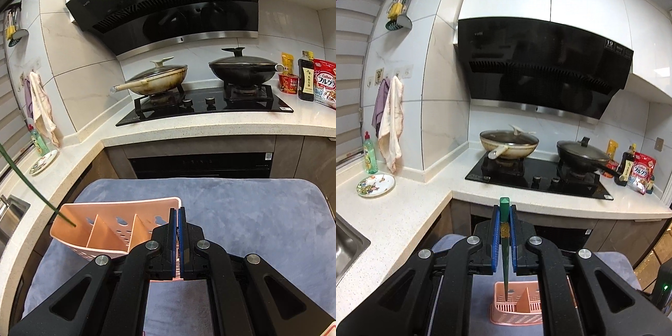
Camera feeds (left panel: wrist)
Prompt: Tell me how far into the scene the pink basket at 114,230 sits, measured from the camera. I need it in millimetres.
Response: roughly 229 mm

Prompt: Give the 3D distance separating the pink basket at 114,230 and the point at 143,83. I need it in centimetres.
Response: roughly 59.4 cm

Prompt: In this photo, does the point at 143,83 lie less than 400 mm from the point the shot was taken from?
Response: no

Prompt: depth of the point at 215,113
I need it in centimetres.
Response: roughly 54.8 cm

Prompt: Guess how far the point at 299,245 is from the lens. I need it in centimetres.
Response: roughly 19.0 cm

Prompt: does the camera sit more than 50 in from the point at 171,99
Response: no

